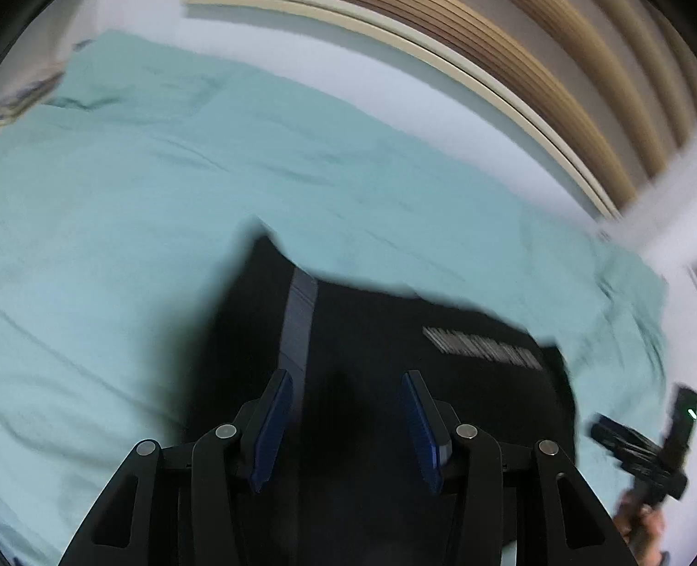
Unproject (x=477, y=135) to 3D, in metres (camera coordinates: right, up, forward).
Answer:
(0.323, 0.379, 0.598)

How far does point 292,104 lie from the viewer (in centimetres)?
46.8

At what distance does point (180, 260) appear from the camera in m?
0.26

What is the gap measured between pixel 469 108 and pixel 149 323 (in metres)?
0.74

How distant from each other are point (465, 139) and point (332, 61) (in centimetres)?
37.6

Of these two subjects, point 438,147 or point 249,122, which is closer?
point 249,122

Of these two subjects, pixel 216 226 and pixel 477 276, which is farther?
pixel 477 276

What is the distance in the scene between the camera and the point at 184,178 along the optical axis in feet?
1.04

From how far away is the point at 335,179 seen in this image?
438 mm

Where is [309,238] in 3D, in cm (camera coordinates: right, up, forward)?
(-5.2, 5.9, 37.2)

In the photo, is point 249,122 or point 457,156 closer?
point 249,122

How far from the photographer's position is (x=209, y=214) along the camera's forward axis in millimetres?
308

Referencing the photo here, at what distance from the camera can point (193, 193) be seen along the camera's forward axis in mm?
312

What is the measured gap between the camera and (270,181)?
382 mm

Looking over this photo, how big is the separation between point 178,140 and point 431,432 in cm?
49.1

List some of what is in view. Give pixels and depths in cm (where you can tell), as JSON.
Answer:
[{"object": "slatted wooden panel", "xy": [539, 81]}, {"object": "black garment", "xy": [378, 319]}, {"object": "teal duvet", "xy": [172, 195], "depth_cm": 29.4}]

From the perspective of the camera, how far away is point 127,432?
0.16 metres

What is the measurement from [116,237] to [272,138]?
29.5cm
